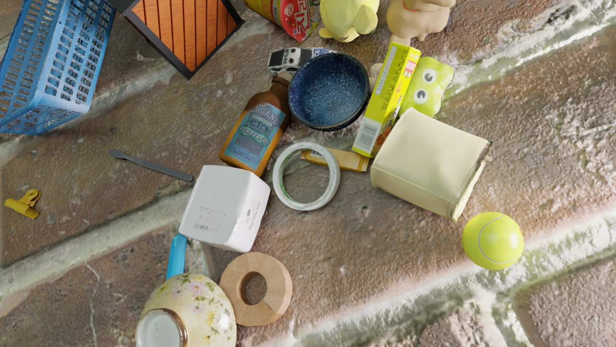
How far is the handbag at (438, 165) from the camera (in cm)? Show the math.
Edges: (384, 141), (476, 182)
Real span ≈ 12.5 cm
Span in the image = √((476 − 384)² + (182 − 141)²) = 101 px
Focal length ≈ 440 px
Depth = focal length × real span / span in the image = 440 × 12.5 / 101 = 54.5 cm
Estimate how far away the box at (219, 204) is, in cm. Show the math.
Edges: (239, 168), (212, 246)
Real span ≈ 11.6 cm
Span in the image = √((239 − 212)² + (246 − 168)²) = 83 px
Depth = focal length × real span / span in the image = 440 × 11.6 / 83 = 61.5 cm
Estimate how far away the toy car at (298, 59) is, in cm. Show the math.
Edges: (267, 65), (337, 52)
Real span ≈ 10.8 cm
Span in the image = √((337 − 267)² + (65 − 52)²) = 71 px
Depth = focal length × real span / span in the image = 440 × 10.8 / 71 = 66.9 cm
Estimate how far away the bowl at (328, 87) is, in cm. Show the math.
Edges: (288, 91), (370, 91)
Real span ≈ 11.5 cm
Span in the image = 370 − 288 = 82 px
Depth = focal length × real span / span in the image = 440 × 11.5 / 82 = 61.7 cm
